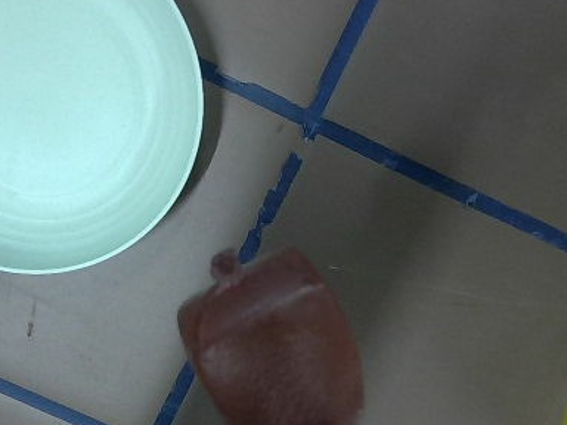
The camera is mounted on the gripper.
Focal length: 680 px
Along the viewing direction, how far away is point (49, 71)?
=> Approx. 39.0 cm
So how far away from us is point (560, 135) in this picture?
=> Approx. 40.8 cm
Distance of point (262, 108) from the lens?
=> Approx. 40.0 cm
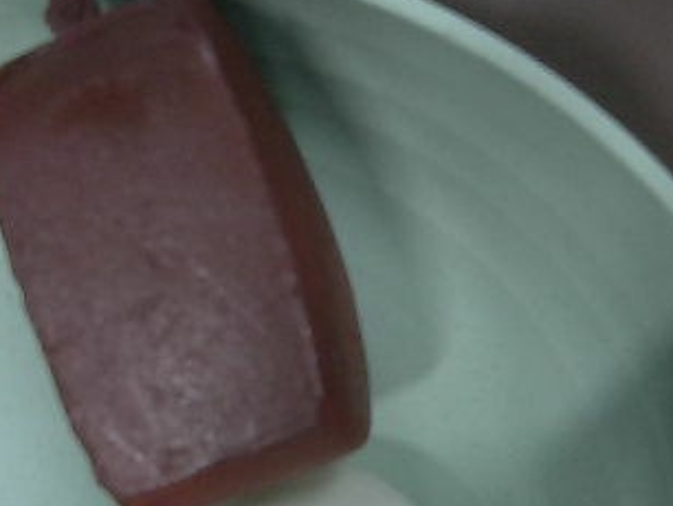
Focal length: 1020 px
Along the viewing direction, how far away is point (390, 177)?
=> Approx. 14.7 cm
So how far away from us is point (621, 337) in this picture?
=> Approx. 14.5 cm
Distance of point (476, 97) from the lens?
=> Approx. 13.3 cm
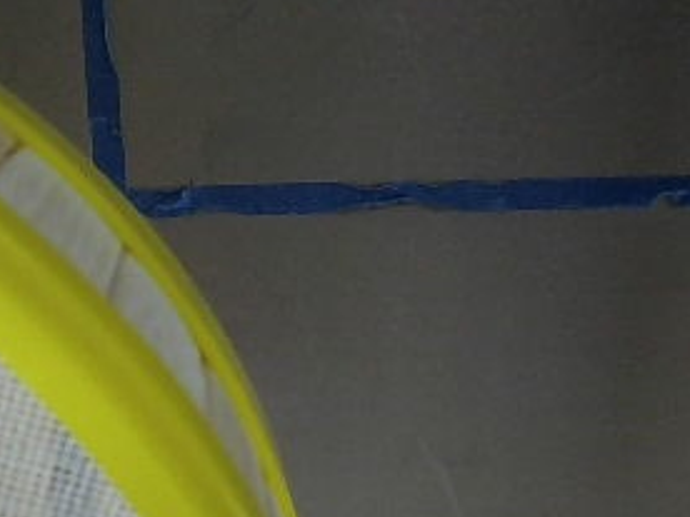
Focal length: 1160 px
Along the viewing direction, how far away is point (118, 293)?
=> Approx. 10.8 cm
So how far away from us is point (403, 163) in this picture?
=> Approx. 37.3 cm
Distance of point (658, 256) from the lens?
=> Approx. 38.8 cm
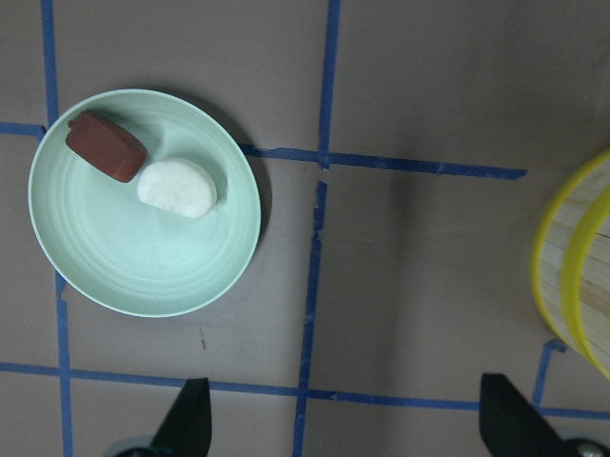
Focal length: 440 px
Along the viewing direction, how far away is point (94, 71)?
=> Approx. 37.9 cm
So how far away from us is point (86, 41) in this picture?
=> Approx. 37.3 cm
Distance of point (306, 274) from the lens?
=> Approx. 42.3 cm
